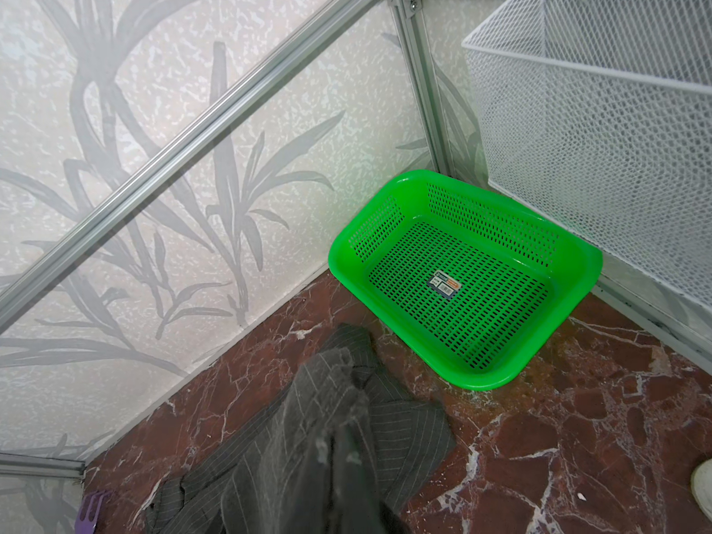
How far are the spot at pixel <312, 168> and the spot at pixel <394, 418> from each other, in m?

0.452 metres or so.

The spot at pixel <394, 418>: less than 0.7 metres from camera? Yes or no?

yes

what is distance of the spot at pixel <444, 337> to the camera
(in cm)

Around 52.8 centimetres.

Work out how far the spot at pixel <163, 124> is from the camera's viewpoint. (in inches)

Around 17.3 inches.

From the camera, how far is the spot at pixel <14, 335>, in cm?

It's 49.7 centimetres away.

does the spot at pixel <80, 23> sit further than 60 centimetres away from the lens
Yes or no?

no

